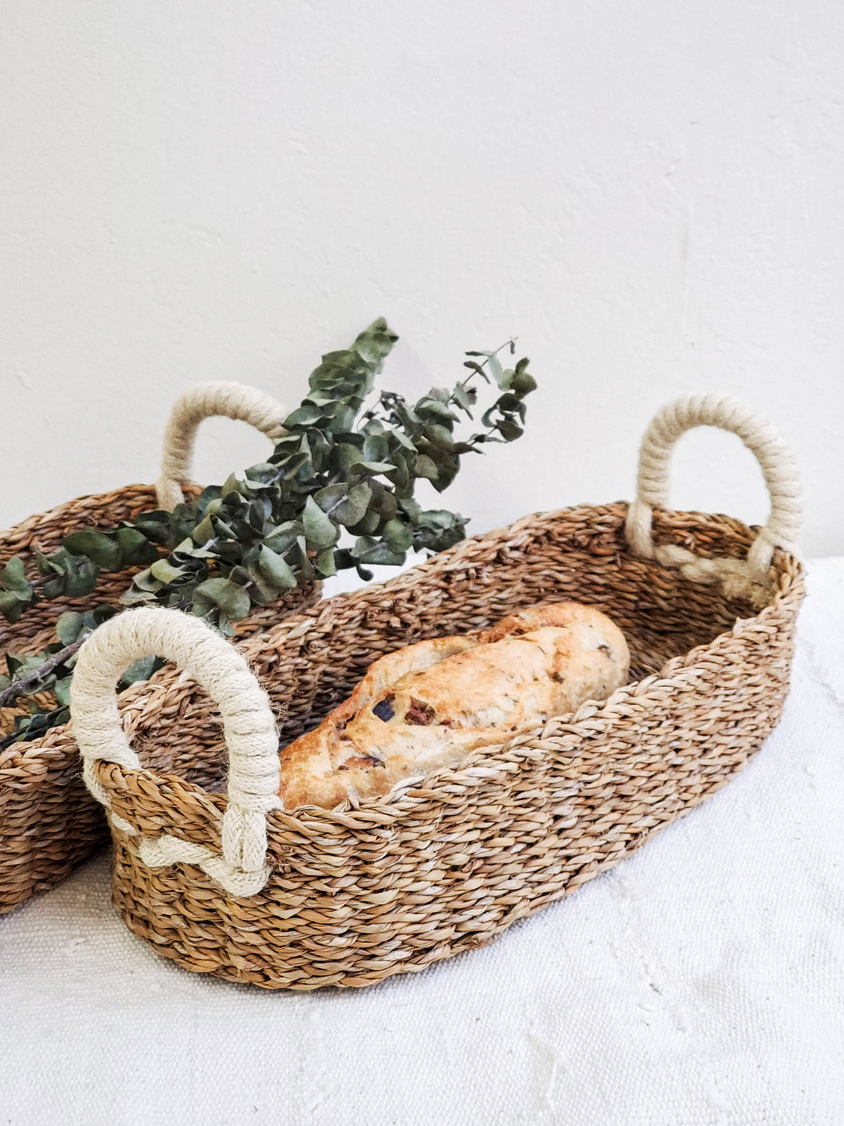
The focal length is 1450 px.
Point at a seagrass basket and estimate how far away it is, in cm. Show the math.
Position in the image: (465, 814)
Endpoints: (116, 876), (797, 583)
Apparent size = sqrt((797 - 116)^2 + (876 - 583)^2) = 741 px
Real size ≈ 35.2 cm
Distance from the camera = focal length * real size / apparent size = 1450 * 35.2 / 741 = 68.9 cm
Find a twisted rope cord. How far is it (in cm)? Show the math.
Position in the image: (235, 726)
Endpoints: (118, 616), (267, 877)
Apparent size = sqrt((267 - 118)^2 + (877 - 616)^2) = 301 px
Real size ≈ 12.6 cm
Distance from the camera = focal length * real size / apparent size = 1450 * 12.6 / 301 = 60.7 cm
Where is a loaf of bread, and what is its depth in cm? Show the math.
Position in the image: (455, 701)
Endpoints: (283, 778), (617, 630)
Apparent size = sqrt((617 - 283)^2 + (778 - 630)^2) = 365 px
Real size ≈ 18.6 cm
Distance from the camera = focal length * real size / apparent size = 1450 * 18.6 / 365 = 73.9 cm
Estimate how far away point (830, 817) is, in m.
0.76
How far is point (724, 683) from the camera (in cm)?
73.7
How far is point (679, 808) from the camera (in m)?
0.75
